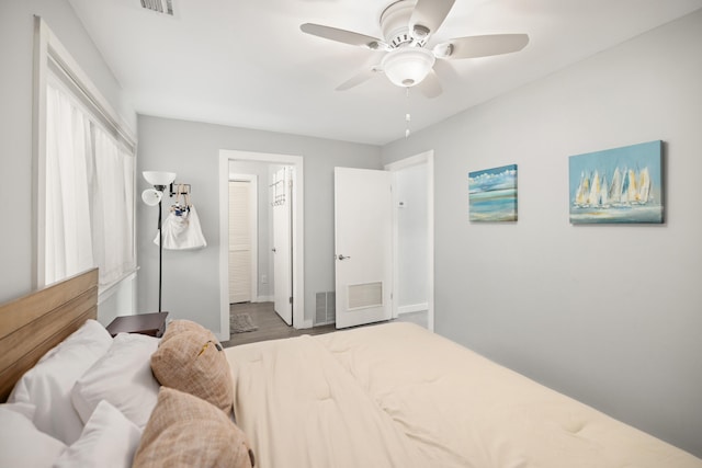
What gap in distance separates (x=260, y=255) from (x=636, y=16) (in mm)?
5225

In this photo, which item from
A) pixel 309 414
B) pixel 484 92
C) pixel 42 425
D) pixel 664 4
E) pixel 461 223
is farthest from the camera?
pixel 461 223

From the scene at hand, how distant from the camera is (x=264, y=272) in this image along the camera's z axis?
5539 mm

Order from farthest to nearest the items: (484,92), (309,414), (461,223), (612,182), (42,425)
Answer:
(461,223), (484,92), (612,182), (309,414), (42,425)

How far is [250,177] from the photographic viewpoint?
17.7 ft

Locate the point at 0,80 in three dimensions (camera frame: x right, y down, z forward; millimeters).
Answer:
(-1188, -521, 1048)

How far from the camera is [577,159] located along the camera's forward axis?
215 centimetres

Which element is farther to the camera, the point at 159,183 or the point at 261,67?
the point at 159,183

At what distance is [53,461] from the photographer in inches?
28.2

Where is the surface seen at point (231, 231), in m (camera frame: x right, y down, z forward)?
(-2.07, -0.04, 5.37)

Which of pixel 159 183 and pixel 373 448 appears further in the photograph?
pixel 159 183

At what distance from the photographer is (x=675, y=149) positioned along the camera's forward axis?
5.70 ft

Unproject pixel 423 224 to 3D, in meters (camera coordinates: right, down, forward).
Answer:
(1.15, -0.16, 4.87)

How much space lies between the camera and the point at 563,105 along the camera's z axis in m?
2.25

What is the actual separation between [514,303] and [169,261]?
3.41 meters

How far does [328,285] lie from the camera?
4.12m

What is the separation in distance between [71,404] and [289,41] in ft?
6.64

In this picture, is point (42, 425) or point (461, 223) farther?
point (461, 223)

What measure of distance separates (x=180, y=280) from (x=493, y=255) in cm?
320

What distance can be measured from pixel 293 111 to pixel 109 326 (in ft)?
7.81

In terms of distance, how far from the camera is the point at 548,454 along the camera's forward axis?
1.04m

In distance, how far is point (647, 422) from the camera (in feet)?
6.07

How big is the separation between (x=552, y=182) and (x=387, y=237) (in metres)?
2.21
